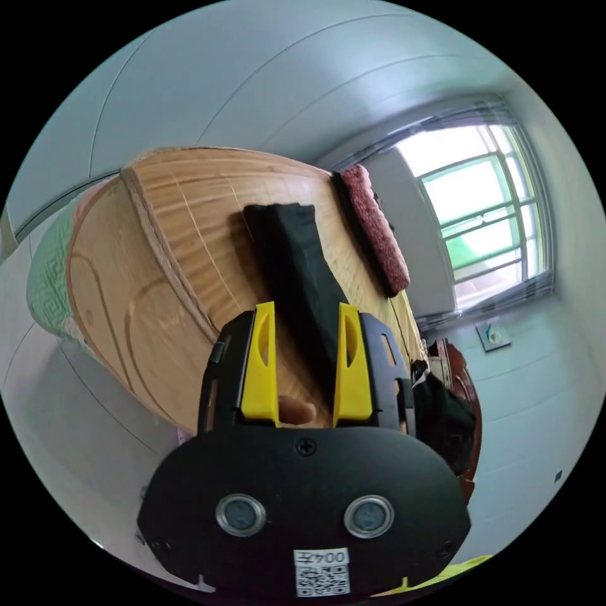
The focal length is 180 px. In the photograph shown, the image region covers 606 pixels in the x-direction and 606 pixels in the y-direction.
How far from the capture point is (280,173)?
32.7 centimetres

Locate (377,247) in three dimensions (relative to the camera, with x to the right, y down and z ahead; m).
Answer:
(0.337, -0.285, 0.756)

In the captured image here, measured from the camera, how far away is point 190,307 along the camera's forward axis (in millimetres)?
154

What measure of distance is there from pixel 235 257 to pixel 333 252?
0.353m

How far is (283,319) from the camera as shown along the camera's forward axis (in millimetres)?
263

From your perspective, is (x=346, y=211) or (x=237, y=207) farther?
(x=346, y=211)

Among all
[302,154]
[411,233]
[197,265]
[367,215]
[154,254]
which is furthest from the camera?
[411,233]

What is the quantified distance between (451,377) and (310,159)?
138.30 inches

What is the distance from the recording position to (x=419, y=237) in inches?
84.42

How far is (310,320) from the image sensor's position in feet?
0.833

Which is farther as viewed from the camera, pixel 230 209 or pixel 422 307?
pixel 422 307

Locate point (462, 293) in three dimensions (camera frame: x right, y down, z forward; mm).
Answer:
(2712, -271, 2348)

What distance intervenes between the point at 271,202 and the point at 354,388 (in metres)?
0.317

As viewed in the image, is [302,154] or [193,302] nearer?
[193,302]

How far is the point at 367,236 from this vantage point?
74.3 cm

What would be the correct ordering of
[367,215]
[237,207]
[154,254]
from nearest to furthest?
[154,254]
[237,207]
[367,215]

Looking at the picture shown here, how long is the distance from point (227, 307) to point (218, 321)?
2.0 centimetres

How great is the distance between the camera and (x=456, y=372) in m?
1.873

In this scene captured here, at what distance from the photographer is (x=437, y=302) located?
2523mm

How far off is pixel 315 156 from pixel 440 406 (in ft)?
9.686

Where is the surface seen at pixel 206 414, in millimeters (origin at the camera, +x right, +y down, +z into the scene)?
(-40, 43, 58)

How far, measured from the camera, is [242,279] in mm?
212

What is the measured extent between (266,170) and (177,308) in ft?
1.031
